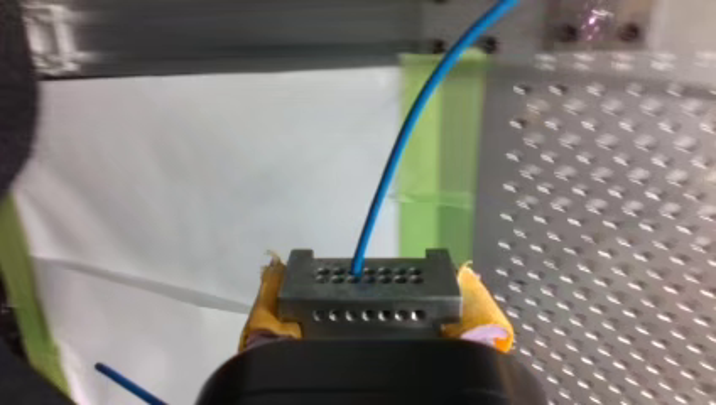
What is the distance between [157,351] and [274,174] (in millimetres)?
236

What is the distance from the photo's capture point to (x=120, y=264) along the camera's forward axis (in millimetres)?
463

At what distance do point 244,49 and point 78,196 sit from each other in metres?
0.216

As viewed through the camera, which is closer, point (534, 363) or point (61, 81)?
point (534, 363)

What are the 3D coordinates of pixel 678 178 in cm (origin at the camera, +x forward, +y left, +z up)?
(29.2, -18.2, 2.2)

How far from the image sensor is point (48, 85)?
1.365 ft

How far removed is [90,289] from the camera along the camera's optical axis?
1.593ft

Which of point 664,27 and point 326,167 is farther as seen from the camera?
point 326,167

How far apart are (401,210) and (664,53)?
0.176 metres

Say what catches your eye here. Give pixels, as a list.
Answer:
- grey metal connector (372,286)
- blue cable (397,161)

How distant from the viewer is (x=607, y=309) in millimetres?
329

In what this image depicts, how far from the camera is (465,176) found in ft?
1.075

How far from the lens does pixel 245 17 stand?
34.7cm

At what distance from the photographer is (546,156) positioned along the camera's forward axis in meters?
0.309

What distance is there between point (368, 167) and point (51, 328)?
0.397 metres

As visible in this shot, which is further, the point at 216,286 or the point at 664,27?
the point at 216,286

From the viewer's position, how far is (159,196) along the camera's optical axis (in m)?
0.420

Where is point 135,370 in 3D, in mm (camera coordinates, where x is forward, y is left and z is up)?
(509, 224, -153)
